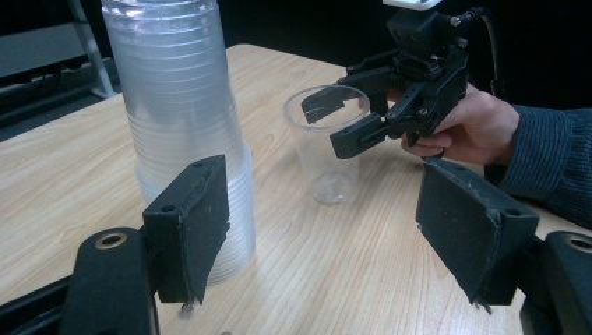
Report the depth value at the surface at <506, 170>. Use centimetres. Estimated at 31 centimetres.
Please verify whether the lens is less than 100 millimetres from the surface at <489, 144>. nope
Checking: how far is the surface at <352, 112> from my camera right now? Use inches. 11 inches.
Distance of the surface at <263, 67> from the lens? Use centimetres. That's 56 centimetres.
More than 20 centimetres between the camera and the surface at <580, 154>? yep
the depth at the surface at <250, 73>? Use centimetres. Depth: 53 centimetres.
